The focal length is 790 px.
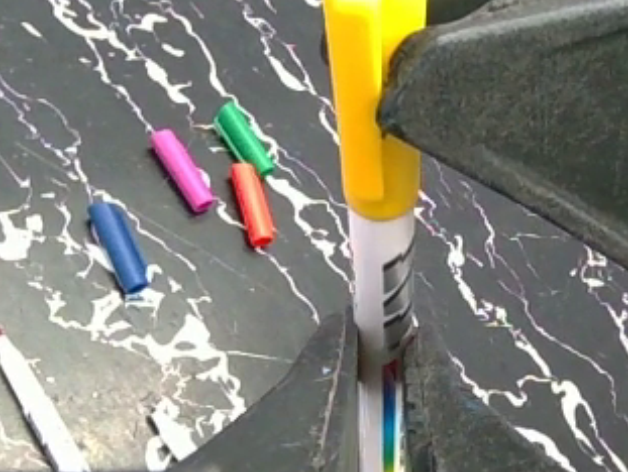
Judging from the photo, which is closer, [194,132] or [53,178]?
[53,178]

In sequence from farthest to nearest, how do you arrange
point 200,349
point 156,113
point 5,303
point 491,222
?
point 491,222 > point 156,113 > point 200,349 > point 5,303

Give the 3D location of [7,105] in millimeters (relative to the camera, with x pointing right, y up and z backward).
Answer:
(-137, 58, -370)

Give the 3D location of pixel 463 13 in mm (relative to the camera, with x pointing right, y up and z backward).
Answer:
(20, 30, -104)

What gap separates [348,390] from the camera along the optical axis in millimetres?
120

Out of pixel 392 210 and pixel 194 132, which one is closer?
pixel 392 210

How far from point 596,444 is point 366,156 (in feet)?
1.189

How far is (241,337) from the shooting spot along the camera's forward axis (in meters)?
0.360

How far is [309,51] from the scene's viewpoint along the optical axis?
470 mm

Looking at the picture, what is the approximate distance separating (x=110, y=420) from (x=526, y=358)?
221mm

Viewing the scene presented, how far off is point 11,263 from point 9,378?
0.051 m

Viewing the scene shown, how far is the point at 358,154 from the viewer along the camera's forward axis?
105 mm

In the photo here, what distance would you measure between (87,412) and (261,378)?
2.94 inches

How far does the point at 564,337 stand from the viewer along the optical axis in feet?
1.449

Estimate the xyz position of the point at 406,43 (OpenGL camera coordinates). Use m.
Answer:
(0.011, 0.023, -0.092)

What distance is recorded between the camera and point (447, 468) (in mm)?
81

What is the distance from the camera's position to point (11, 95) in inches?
14.69

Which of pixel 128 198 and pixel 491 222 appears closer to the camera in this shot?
pixel 128 198

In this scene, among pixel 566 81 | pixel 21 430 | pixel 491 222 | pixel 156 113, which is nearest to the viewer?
pixel 566 81

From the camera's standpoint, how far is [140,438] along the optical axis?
0.320 metres

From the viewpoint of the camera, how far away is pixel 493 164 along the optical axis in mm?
99

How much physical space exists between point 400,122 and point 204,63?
35.3 cm
